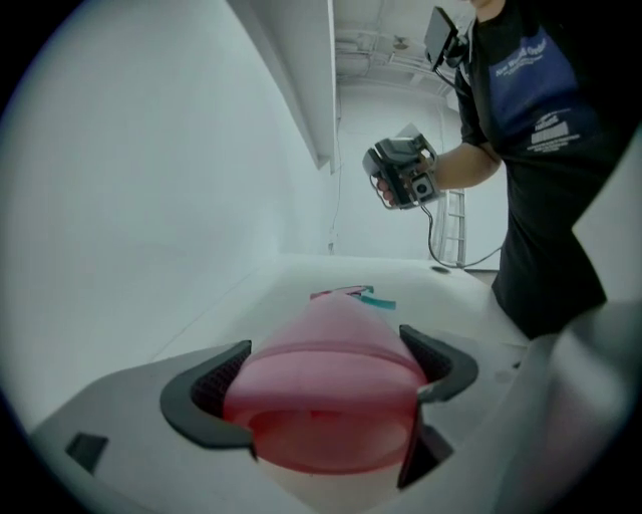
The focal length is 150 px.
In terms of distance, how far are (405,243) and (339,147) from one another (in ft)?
5.846

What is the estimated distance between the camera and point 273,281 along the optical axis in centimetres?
31.6

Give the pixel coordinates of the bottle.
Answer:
[330, 381]

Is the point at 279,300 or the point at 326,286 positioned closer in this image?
the point at 279,300

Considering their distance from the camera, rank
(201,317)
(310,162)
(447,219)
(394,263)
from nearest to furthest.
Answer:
1. (201,317)
2. (394,263)
3. (310,162)
4. (447,219)

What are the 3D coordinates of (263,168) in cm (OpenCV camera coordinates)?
(-15.6, -22.8, 34.5)

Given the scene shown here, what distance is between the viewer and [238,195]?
0.261 m

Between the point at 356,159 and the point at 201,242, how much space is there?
2.344 meters

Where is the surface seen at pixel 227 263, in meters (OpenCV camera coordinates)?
(-0.175, 0.014, 0.248)

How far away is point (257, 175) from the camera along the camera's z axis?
322 mm

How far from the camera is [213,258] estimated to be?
212 mm

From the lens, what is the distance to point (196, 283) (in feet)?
0.582

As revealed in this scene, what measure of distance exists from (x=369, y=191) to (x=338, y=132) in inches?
39.71

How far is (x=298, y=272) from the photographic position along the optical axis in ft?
1.204

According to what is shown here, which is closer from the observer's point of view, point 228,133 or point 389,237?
point 228,133

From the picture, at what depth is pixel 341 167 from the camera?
6.541ft

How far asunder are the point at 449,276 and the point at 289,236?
0.577m

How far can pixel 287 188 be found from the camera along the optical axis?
548 millimetres
